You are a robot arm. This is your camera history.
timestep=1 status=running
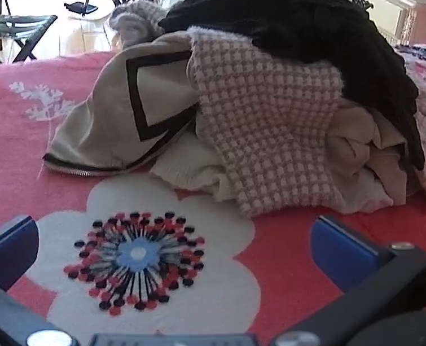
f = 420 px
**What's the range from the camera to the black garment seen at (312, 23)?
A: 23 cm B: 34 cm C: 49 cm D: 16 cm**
C

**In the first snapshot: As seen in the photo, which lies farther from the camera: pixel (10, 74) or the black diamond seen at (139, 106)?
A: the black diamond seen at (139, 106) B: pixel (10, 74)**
B

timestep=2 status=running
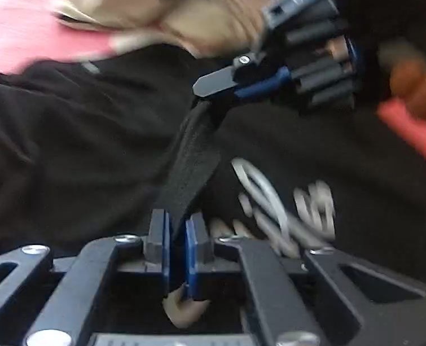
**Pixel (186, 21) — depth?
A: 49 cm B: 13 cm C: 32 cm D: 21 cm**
A

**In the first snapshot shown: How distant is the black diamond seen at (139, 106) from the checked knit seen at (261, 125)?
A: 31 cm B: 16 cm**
B

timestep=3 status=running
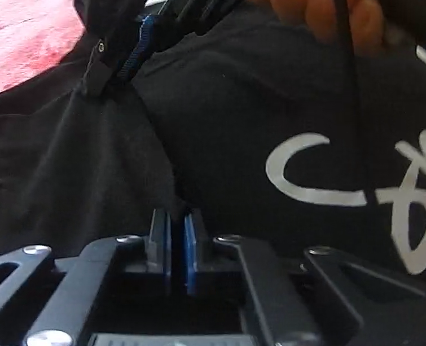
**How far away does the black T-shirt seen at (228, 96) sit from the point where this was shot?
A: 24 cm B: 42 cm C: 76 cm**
A

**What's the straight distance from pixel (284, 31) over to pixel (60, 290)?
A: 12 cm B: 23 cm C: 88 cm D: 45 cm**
B

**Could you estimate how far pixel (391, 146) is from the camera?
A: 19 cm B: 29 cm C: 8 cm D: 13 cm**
A

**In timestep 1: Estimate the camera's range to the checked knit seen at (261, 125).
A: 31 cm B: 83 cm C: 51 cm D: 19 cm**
C

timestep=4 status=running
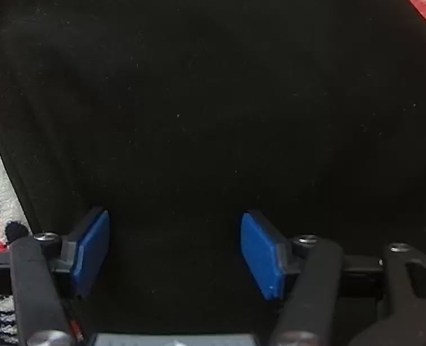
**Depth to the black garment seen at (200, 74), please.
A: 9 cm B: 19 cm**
B

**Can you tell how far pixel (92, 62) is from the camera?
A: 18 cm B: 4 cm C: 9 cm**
A

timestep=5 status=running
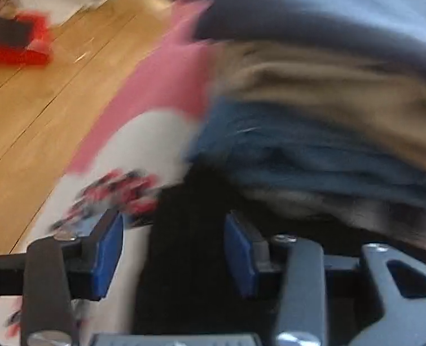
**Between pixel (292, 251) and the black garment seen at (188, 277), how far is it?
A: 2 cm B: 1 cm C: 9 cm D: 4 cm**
C

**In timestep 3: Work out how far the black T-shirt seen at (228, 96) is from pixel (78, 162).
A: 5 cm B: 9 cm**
B

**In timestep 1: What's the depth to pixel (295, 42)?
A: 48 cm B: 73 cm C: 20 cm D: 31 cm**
A

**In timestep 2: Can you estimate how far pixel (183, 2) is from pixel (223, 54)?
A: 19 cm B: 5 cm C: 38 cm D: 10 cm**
D

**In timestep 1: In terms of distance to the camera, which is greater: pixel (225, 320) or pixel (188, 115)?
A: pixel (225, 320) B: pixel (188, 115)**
B

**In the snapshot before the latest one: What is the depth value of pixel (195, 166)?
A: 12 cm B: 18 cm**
B

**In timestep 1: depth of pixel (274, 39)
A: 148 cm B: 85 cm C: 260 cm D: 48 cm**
D

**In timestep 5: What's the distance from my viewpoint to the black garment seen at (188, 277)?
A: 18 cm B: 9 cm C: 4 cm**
A

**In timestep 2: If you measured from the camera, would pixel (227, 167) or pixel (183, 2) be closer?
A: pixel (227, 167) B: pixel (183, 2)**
A

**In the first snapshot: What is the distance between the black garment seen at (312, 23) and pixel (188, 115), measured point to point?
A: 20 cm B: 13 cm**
A

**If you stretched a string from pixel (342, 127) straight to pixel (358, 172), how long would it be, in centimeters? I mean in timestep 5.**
3 cm

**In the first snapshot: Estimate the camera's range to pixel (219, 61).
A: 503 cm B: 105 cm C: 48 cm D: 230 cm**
C

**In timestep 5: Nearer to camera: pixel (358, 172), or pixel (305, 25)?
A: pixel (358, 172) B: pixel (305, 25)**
B

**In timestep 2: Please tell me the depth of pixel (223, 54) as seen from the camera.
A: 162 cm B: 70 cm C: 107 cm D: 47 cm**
D

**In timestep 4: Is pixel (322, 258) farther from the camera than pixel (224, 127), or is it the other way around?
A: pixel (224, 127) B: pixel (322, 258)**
A

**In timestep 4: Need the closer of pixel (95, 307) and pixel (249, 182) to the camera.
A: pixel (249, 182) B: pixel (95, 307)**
B

